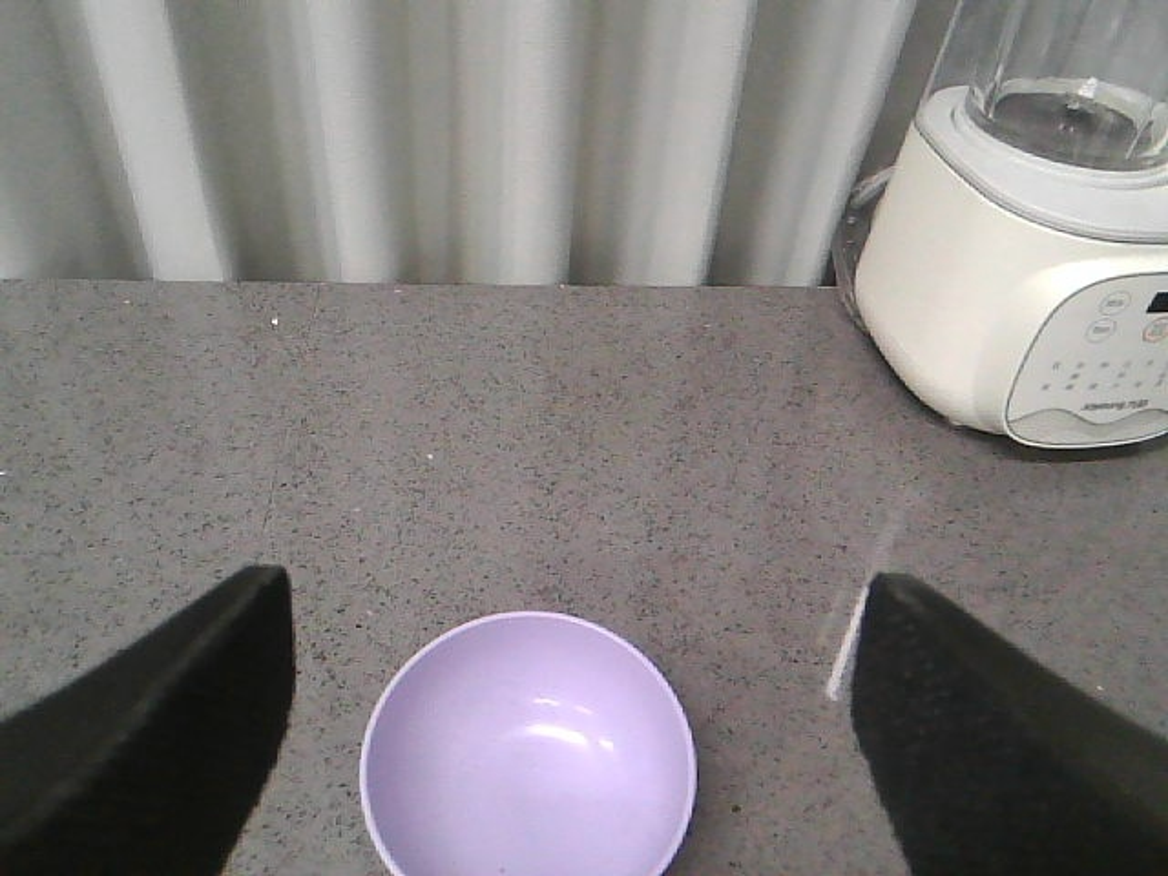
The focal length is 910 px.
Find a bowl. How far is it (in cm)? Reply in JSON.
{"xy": [530, 747], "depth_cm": 41.3}
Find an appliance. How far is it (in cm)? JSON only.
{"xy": [1011, 291], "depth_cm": 52.7}
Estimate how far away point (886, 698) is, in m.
0.113
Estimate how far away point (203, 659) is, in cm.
9.3
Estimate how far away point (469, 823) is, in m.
0.383
